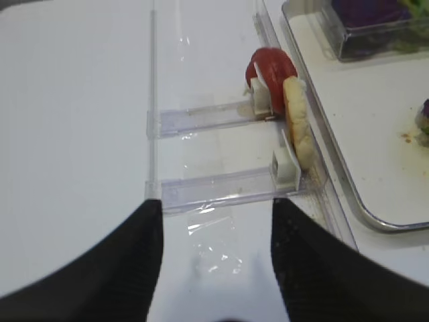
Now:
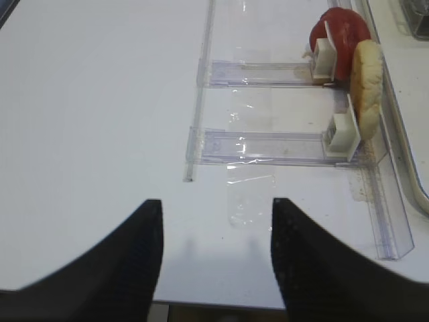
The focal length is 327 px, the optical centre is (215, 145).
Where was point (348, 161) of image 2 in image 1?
[297, 190]
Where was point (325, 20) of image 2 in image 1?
[254, 61]
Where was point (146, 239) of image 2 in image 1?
on the gripper
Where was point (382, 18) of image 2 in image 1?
[309, 47]
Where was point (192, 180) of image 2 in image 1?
hidden
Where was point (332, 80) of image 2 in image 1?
[272, 114]
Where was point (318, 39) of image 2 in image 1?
[251, 79]
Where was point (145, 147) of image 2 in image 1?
[104, 211]
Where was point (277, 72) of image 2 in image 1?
[221, 113]
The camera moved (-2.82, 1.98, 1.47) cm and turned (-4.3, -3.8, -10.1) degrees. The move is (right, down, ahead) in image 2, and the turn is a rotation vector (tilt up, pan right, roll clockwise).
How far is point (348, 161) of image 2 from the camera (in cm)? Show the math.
Same point in image 1: (297, 190)
Lens distortion: small
Without the rotation = (297, 190) rotated by (4.3, 3.8, 10.1) degrees = (312, 182)
Shift in x = 312 - 348 = -36 px
Pixels from centre = 312 - 215 = 97 px
Depth = (focal length · move right - pixels from centre · move ahead) / shift = (327 · (-2.82) - 97 · 1.47) / (-36) = (-922.14 - 142.59) / (-36) = -1064.73 / (-36) = 29.6 cm
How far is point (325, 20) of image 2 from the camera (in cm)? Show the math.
Same point in image 1: (254, 61)
Lens distortion: small
Without the rotation = (254, 61) rotated by (4.3, 3.8, 10.1) degrees = (294, 44)
Shift in x = 294 - 325 = -31 px
Pixels from centre = 294 - 215 = 79 px
Depth = (focal length · move right - pixels from centre · move ahead) / shift = (327 · (-2.82) - 79 · 1.47) / (-31) = (-922.14 - 116.13) / (-31) = -1038.27 / (-31) = 33.5 cm
